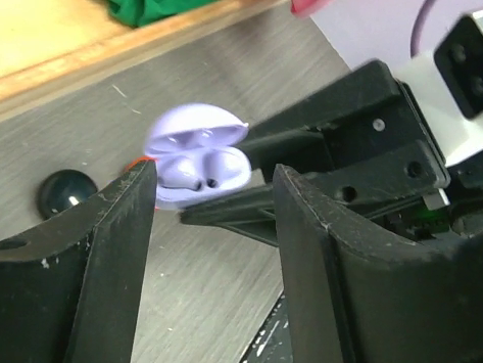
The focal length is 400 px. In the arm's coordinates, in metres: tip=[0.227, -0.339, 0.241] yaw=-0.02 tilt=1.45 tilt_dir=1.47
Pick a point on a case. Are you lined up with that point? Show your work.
Case: at (192, 140)
Where the gripper would land if lowered straight down: (181, 191)
Gap right in the picture ~ 0.000 m
Gap up in the picture ~ 0.020 m
Picture right, in the arm's axes = (cos(yaw), sin(yaw)) = (cos(-0.02), sin(-0.02)) = (1.000, -0.020)
Picture up, in the arm's axes = (-sin(yaw), cos(yaw)) = (0.020, 1.000)
Move = gap right * picture right + gap up * picture up = 0.000 * (1.000, -0.020) + 0.020 * (0.020, 1.000) = (0.000, 0.020) m
Target = tip + move = (0.227, -0.339) + (0.000, 0.020) = (0.227, -0.319) m
Length of the move = sqrt(0.000**2 + 0.020**2) = 0.02000 m
Lined up (within 0.02 m)? 0.02000 >= 0.02, so no
